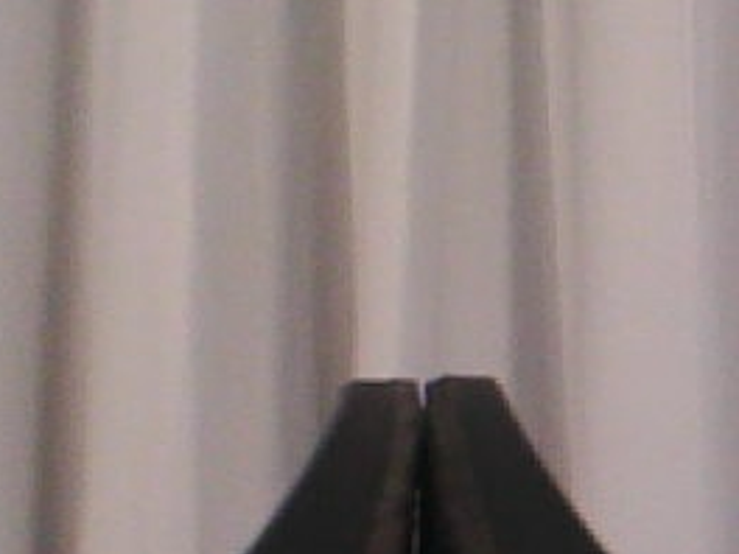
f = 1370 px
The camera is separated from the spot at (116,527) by 68.5 cm.
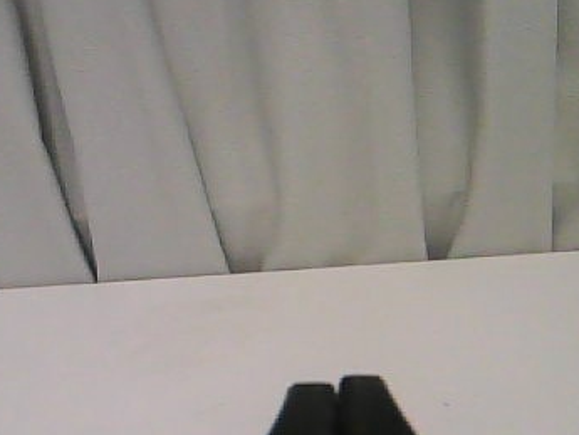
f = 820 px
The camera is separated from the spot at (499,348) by 58.7 cm.
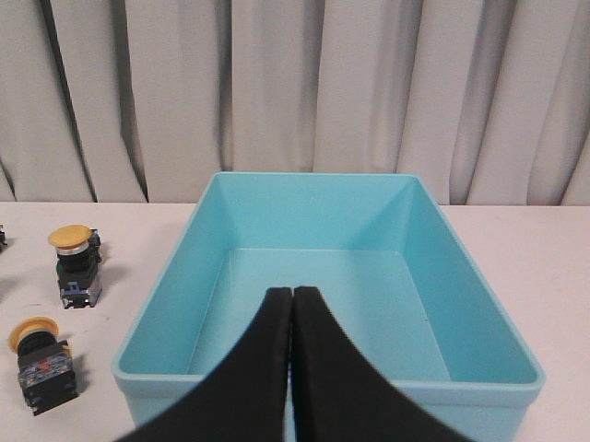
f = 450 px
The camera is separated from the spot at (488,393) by 24.9 cm.
